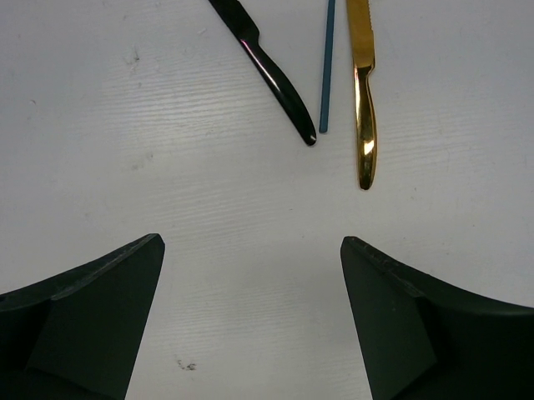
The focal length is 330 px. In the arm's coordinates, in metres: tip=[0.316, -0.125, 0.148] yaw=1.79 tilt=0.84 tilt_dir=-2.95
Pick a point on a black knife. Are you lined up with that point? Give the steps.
Black knife: pixel (303, 124)
Spot straight below the gripper: (252, 217)
Offset right in the picture ≈ 0.042 m
Offset up in the picture ≈ 0.079 m
Picture right, in the arm's axes = (cos(yaw), sin(yaw)) = (cos(1.79), sin(1.79)) = (-0.217, 0.976)
Picture up, in the arm's axes = (-sin(yaw), cos(yaw)) = (-0.976, -0.217)
Move = offset right · picture right + offset up · picture up = 0.042 · (-0.217, 0.976) + 0.079 · (-0.976, -0.217) = (-0.086, 0.024) m
Target = tip + move = (0.316, -0.125) + (-0.086, 0.024) = (0.230, -0.101) m
Distance to move = √((-0.086)² + 0.024²) = 0.089 m
Lined up (within 0.02 m)? 0.089 ≥ 0.02, so no
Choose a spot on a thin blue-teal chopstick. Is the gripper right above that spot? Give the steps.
Thin blue-teal chopstick: pixel (329, 43)
Spot straight below the gripper: (252, 217)
Offset right in the picture ≈ 0.063 m
Offset up in the picture ≈ 0.146 m
Picture right, in the arm's axes = (cos(yaw), sin(yaw)) = (cos(1.79), sin(1.79)) = (-0.217, 0.976)
Picture up, in the arm's axes = (-sin(yaw), cos(yaw)) = (-0.976, -0.217)
Move = offset right · picture right + offset up · picture up = 0.063 · (-0.217, 0.976) + 0.146 · (-0.976, -0.217) = (-0.156, 0.030) m
Target = tip + move = (0.316, -0.125) + (-0.156, 0.030) = (0.160, -0.095) m
Distance to move = √((-0.156)² + 0.030²) = 0.159 m
Lined up (within 0.02 m)? 0.159 ≥ 0.02, so no
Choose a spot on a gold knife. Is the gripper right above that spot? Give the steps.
Gold knife: pixel (362, 37)
Spot straight below the gripper: (252, 217)
Offset right in the picture ≈ 0.091 m
Offset up in the picture ≈ 0.151 m
Picture right, in the arm's axes = (cos(yaw), sin(yaw)) = (cos(1.79), sin(1.79)) = (-0.217, 0.976)
Picture up, in the arm's axes = (-sin(yaw), cos(yaw)) = (-0.976, -0.217)
Move = offset right · picture right + offset up · picture up = 0.091 · (-0.217, 0.976) + 0.151 · (-0.976, -0.217) = (-0.167, 0.056) m
Target = tip + move = (0.316, -0.125) + (-0.167, 0.056) = (0.149, -0.069) m
Distance to move = √((-0.167)² + 0.056²) = 0.176 m
Lined up (within 0.02 m)? 0.176 ≥ 0.02, so no
